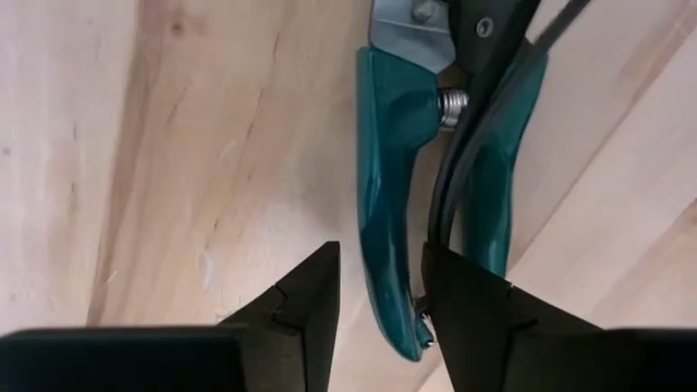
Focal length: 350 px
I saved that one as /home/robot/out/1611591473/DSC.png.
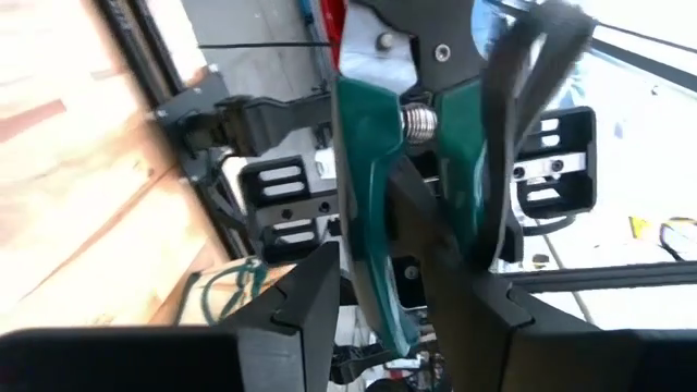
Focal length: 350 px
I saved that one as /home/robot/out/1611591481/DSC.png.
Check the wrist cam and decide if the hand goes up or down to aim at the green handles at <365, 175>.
Up.
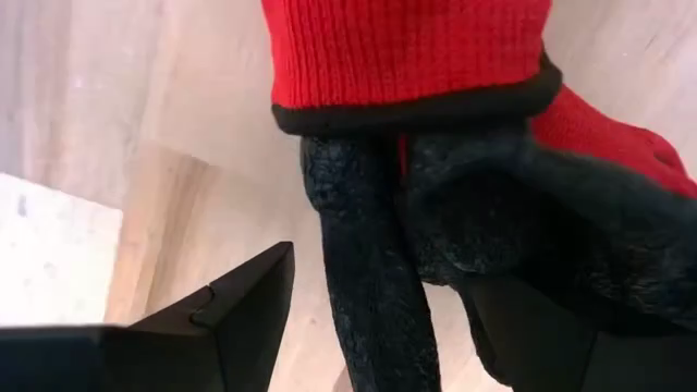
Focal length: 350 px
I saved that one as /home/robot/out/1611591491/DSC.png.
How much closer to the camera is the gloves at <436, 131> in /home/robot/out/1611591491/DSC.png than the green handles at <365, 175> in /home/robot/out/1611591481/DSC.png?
44 millimeters.
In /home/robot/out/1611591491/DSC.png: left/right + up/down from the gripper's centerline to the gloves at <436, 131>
Right: 5 millimeters; up: 46 millimeters.
